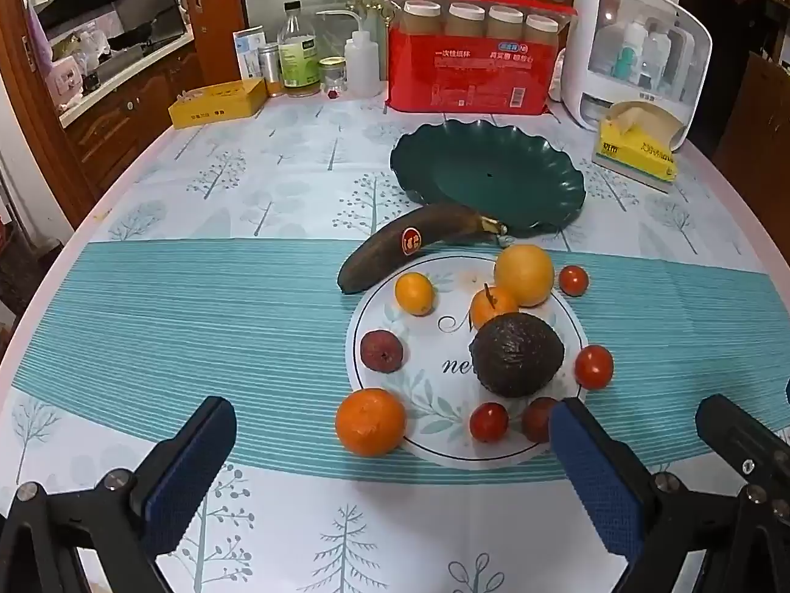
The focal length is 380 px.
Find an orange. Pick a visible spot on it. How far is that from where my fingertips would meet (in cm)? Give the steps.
Where the fingertips would meet: pixel (387, 392), depth ≈ 13.1 cm
Orange: pixel (372, 419), depth ≈ 22.2 cm
Ahead = object depth - fingertip depth = 22.2 - 13.1 = 9.1 cm
Right of the fingertips ≈ -1.0 cm
Down from the fingertips ≈ 4.2 cm
Straight-line distance = sqrt(ahead^2 + right^2 + down^2) = sqrt(9.1^2 + (-1.0)^2 + 4.2^2) = 10.1 cm
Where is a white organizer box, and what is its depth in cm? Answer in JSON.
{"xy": [602, 89], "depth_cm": 48.1}
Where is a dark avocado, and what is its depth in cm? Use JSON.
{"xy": [517, 353], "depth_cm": 23.1}
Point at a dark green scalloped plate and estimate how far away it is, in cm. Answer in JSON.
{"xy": [504, 171], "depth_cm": 44.3}
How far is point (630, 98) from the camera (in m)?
0.469
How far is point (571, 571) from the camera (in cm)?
17.7
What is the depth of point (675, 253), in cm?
36.3
